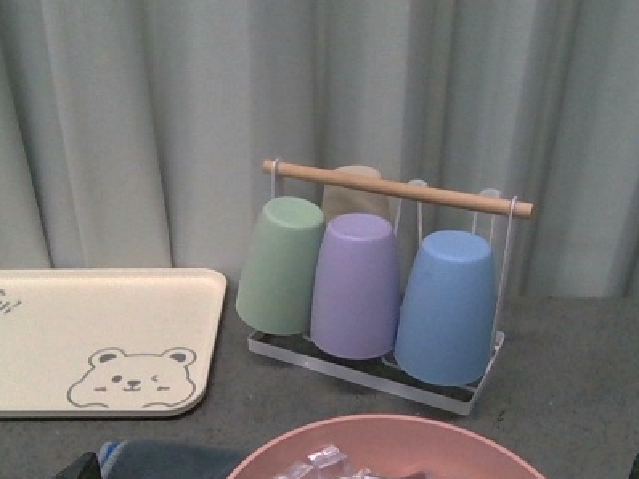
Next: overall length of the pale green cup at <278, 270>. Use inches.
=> 4.9 inches.
